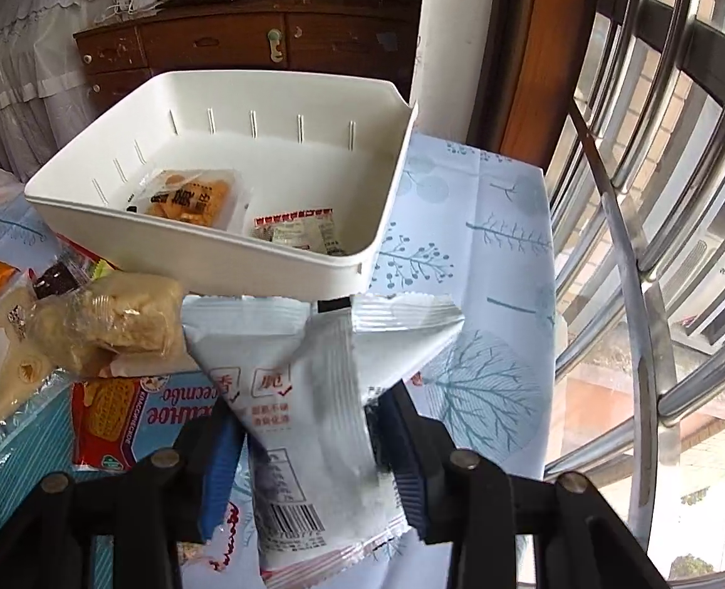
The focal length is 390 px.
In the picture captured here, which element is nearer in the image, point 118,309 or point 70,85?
point 118,309

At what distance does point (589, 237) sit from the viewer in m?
0.364

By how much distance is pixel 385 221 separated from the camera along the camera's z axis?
0.217 m

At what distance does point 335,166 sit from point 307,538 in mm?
361

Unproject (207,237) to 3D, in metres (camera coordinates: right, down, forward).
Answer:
(-0.089, -0.033, 0.206)

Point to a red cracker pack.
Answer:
(112, 418)

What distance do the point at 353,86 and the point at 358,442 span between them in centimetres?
35.3

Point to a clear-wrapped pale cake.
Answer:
[118, 331]

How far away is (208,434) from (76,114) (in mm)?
1590

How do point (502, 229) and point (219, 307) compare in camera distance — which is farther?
point (502, 229)

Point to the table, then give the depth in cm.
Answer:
[488, 205], 36.6 cm

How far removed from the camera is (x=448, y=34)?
490 mm

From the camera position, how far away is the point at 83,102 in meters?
1.045

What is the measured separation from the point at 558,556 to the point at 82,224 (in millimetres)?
328

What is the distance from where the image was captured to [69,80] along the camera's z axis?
0.945 metres

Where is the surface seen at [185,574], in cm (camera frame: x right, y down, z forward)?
(-9.7, 16.7, 16.3)

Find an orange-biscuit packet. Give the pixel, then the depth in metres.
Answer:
(187, 205), 0.286 metres

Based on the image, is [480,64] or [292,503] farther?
[480,64]

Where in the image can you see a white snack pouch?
(312, 387)

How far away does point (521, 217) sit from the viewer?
361 mm

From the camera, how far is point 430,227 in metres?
0.341

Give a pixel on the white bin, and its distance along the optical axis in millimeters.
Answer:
(212, 255), 223 millimeters

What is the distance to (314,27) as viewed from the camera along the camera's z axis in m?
0.722
